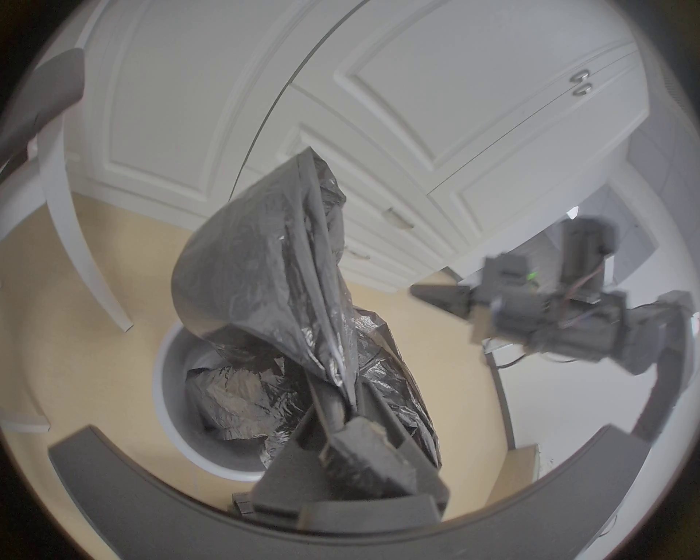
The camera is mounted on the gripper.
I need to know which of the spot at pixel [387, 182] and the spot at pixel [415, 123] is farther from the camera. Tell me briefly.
Farther: the spot at pixel [387, 182]
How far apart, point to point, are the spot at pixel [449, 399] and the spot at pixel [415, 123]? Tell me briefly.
Roughly 47.3 inches in a straight line.
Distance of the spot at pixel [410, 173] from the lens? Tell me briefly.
Depth: 15.4 inches.
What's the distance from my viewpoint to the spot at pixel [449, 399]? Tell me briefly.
34.0 inches from the camera.
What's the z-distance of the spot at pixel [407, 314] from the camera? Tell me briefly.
Depth: 38.4 inches.
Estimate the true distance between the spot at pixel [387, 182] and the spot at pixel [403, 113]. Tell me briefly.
6.1 inches or so.
